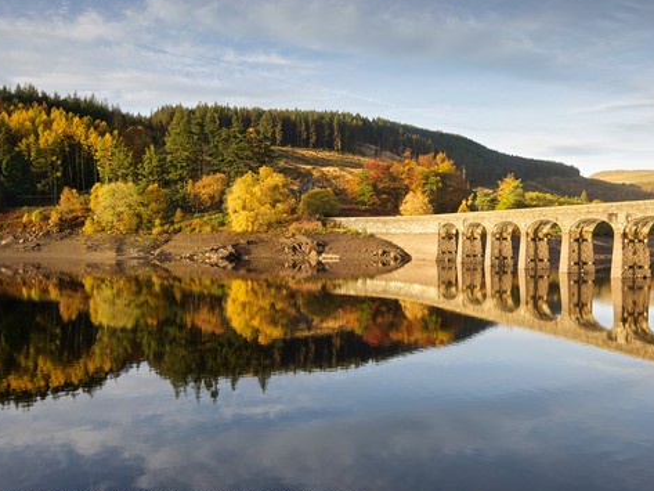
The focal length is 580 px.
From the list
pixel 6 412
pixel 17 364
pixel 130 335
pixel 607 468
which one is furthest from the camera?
pixel 130 335

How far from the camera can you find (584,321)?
108 ft

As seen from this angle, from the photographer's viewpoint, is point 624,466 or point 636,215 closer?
point 624,466

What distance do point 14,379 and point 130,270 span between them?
150ft

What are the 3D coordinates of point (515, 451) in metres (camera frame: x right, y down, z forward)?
(4.60, 5.04, 14.24)

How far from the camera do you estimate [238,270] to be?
216ft

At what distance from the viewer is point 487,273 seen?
218 feet

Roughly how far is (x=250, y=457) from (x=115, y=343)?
1493cm

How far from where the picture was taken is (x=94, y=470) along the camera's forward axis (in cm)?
1322

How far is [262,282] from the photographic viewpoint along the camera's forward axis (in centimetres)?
5226

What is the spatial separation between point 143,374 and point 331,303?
19.2 m

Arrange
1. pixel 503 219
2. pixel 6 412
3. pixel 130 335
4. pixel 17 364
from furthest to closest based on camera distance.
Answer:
pixel 503 219 > pixel 130 335 > pixel 17 364 > pixel 6 412

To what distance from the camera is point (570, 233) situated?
59801 millimetres

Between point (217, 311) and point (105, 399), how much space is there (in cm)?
1676

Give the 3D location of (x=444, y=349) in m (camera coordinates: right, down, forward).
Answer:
(5.32, 4.70, 26.27)

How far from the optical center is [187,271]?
6363 cm

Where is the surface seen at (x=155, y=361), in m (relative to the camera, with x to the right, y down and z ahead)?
(-6.86, 4.65, 23.26)

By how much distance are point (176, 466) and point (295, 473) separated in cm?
276

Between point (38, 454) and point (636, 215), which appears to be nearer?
point (38, 454)

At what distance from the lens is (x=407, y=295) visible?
45096mm

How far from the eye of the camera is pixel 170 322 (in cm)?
3143

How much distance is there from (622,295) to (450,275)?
828 inches

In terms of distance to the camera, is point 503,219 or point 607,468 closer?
point 607,468
